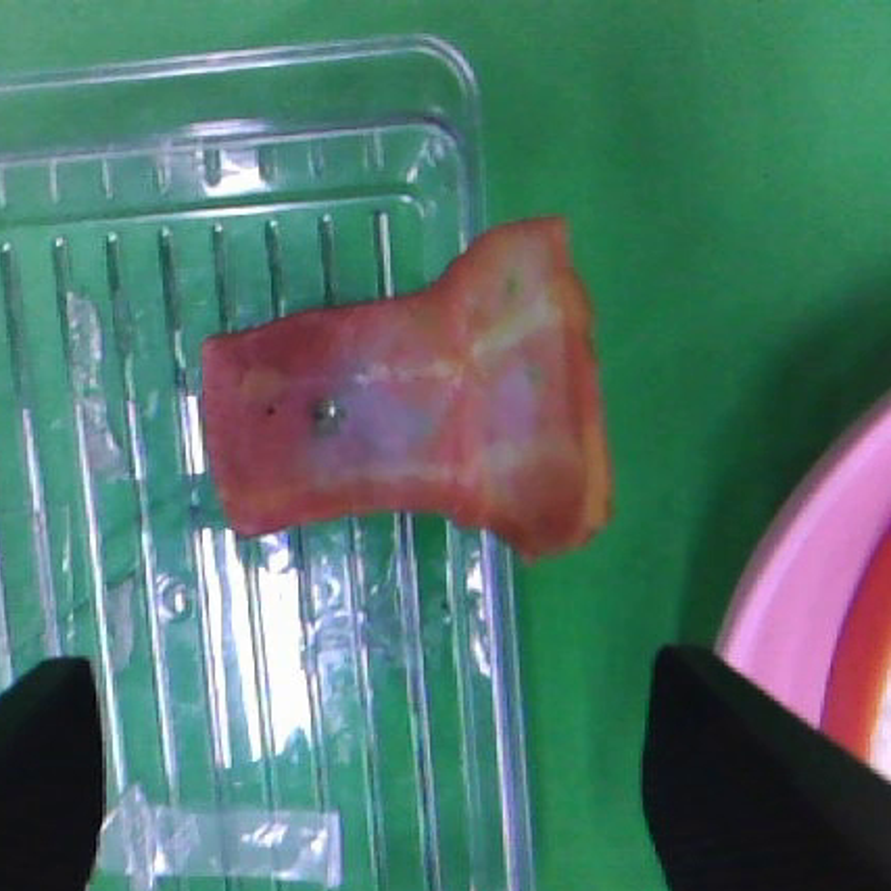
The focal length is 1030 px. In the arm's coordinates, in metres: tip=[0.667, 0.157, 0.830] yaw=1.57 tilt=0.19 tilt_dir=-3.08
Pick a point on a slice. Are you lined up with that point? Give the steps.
Slice: pixel (418, 437)
Going straight down, the gripper lands at: (365, 527)
Gap right in the picture ~ 0.010 m
Gap up in the picture ~ 0.020 m
Picture right, in the arm's axes = (cos(yaw), sin(yaw)) = (cos(1.57), sin(1.57)) = (0.001, 1.000)
Picture up, in the arm's axes = (-sin(yaw), cos(yaw)) = (-1.000, 0.001)
Move = gap right * picture right + gap up * picture up = 0.010 * (0.001, 1.000) + 0.020 * (-1.000, 0.001) = (-0.020, 0.010) m
Goal = tip + move = (0.667, 0.157) + (-0.020, 0.010) = (0.647, 0.167) m
Length of the move = sqrt((-0.020)**2 + 0.010**2) = 0.022 m
Lined up (within 0.02 m)? 0.022 >= 0.02, so no
